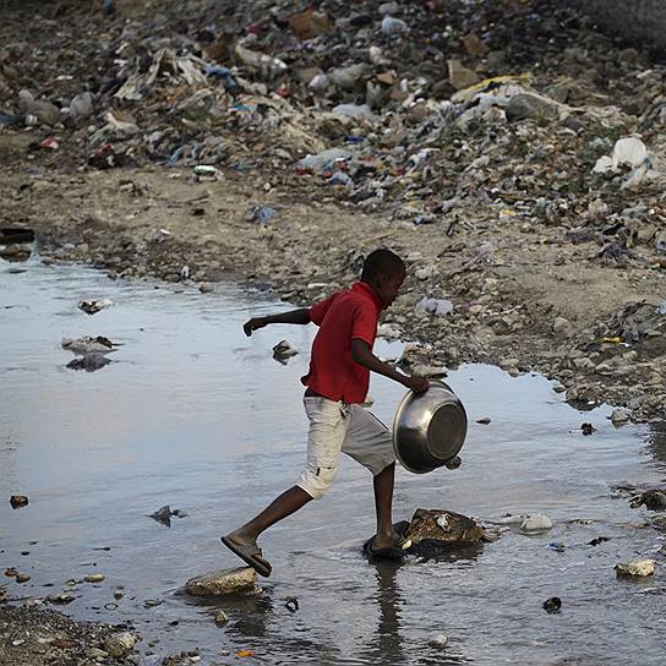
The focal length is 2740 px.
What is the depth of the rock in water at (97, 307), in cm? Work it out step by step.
Endpoints: (78, 308), (112, 305)
Physical size ~ 22.7 cm
Size in the image = sqrt((112 - 78)**2 + (308 - 305)**2) = 34 px
Distance from the camera = focal length * physical size / size in the image = 2740 * 22.7 / 34 = 1829.4 cm
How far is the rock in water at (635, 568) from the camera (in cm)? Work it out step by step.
Endpoints: (614, 571), (656, 565)
Physical size ~ 13.6 cm
Size in the image = sqrt((656 - 614)**2 + (571 - 565)**2) = 42 px
Distance from the camera = focal length * physical size / size in the image = 2740 * 13.6 / 42 = 887.2 cm
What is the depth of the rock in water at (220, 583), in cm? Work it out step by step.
Endpoints: (183, 586), (258, 580)
Physical size ~ 23.8 cm
Size in the image = sqrt((258 - 183)**2 + (586 - 580)**2) = 75 px
Distance from the camera = focal length * physical size / size in the image = 2740 * 23.8 / 75 = 869.5 cm
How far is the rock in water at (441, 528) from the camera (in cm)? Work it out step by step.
Endpoints: (406, 529), (483, 529)
Physical size ~ 26.8 cm
Size in the image = 483 - 406 = 77 px
Distance from the camera = focal length * physical size / size in the image = 2740 * 26.8 / 77 = 953.7 cm
